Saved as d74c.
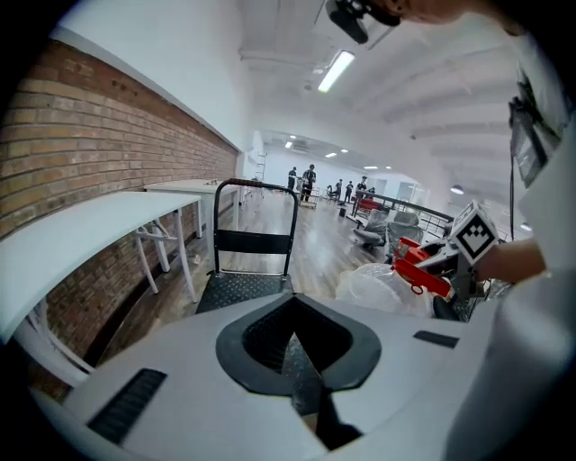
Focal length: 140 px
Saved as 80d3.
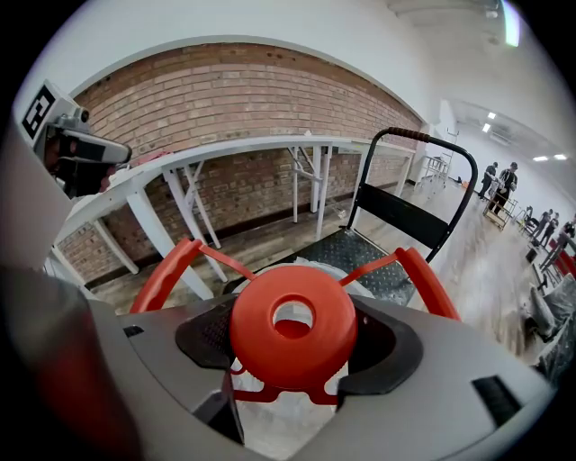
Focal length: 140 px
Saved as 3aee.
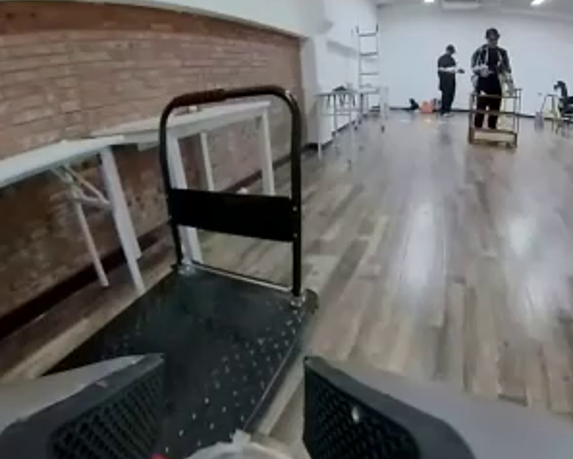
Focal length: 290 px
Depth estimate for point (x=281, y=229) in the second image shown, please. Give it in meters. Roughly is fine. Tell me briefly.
I'd say 1.2 m.
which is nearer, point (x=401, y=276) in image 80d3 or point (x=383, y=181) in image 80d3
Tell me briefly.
Point (x=401, y=276) in image 80d3 is closest.
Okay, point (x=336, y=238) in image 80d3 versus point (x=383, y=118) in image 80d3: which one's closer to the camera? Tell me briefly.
Point (x=336, y=238) in image 80d3 is nearer the lens.
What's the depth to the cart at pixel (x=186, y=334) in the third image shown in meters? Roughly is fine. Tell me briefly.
Maybe 0.8 m.
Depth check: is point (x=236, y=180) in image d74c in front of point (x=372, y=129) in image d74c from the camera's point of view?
Yes.
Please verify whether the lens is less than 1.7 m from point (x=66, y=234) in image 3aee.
Yes.
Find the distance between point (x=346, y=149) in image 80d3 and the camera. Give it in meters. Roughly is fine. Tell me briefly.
It's 1.0 m away.
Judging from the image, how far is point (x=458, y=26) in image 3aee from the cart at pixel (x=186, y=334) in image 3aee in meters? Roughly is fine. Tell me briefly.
That's roughly 6.5 m.
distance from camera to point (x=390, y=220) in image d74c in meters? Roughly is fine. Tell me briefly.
Depth: 1.5 m.
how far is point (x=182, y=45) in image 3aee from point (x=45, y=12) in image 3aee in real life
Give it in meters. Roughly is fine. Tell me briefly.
Best guess: 0.9 m.
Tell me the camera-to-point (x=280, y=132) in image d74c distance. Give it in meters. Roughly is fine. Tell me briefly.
About 3.1 m from the camera.
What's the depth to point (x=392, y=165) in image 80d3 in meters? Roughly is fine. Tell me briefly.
1.9 m.
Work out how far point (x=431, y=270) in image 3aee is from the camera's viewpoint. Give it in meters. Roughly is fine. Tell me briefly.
The camera is 1.4 m from point (x=431, y=270) in image 3aee.
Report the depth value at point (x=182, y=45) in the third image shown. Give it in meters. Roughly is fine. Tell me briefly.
The depth is 1.6 m.
